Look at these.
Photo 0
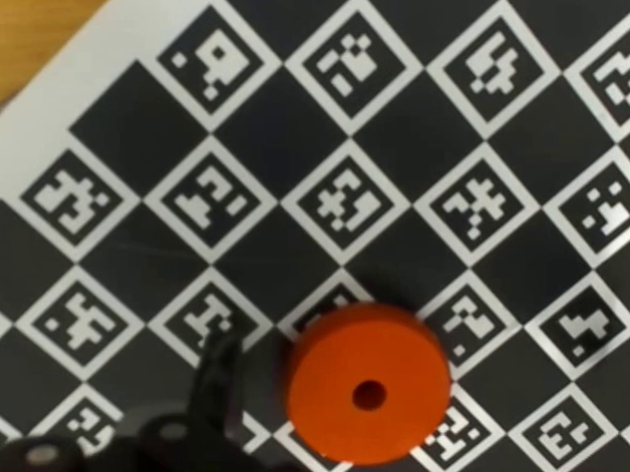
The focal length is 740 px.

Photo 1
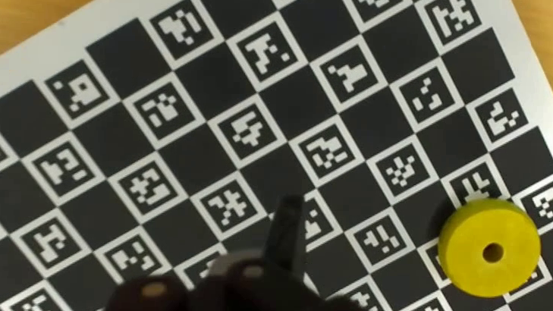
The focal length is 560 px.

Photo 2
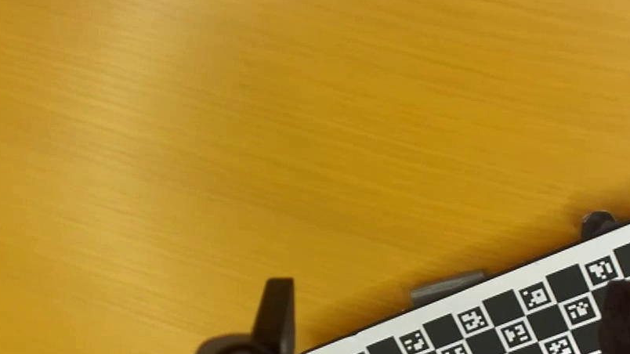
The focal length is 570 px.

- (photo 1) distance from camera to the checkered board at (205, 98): 19.2 centimetres
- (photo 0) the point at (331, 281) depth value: 16.1 centimetres
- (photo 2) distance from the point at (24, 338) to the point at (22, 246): 7.5 centimetres
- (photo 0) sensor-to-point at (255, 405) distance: 16.9 centimetres
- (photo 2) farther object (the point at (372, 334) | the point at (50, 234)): The point at (50, 234)
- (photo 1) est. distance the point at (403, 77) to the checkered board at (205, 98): 6.8 centimetres
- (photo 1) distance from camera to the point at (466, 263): 19.5 centimetres
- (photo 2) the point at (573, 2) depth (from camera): 32.2 centimetres
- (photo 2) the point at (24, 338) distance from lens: 44.1 centimetres
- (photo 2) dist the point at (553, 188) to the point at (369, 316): 14.4 centimetres
